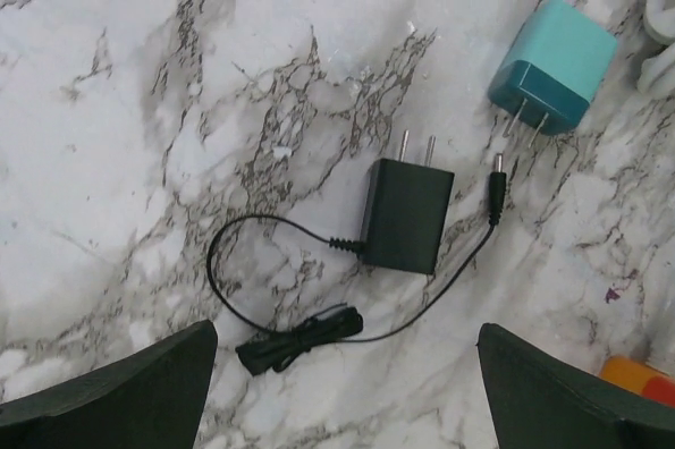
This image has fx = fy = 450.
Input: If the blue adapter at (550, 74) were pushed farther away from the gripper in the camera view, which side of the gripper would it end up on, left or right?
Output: right
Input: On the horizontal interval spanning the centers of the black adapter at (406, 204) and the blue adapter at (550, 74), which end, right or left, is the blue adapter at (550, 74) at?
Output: right
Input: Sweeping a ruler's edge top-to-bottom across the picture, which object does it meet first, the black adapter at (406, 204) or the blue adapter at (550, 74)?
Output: the blue adapter
